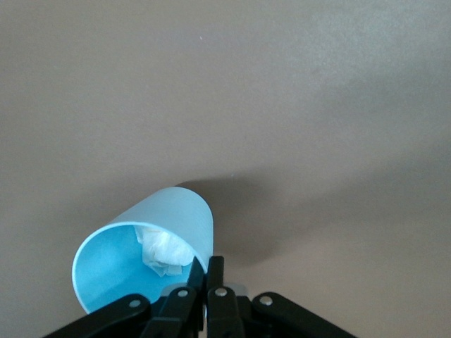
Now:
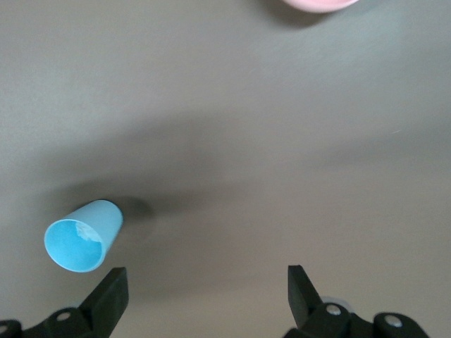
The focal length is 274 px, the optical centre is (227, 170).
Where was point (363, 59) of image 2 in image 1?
out of view
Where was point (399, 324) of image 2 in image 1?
on the gripper
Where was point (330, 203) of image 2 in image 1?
out of view
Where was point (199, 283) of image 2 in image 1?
[364, 321]
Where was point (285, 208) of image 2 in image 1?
out of view
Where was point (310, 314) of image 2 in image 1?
on the gripper
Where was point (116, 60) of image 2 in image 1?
out of view
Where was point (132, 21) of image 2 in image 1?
out of view
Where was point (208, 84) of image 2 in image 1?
out of view
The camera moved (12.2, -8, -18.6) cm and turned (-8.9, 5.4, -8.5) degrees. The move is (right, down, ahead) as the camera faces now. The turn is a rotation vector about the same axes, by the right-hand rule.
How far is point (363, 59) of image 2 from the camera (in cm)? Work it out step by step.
In image 1: out of view, so can't triangulate
Depth by eye ≈ 32.4 cm
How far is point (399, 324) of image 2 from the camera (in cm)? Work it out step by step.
In image 1: it moves with the camera, so can't triangulate
Depth by eye ≈ 9.2 cm
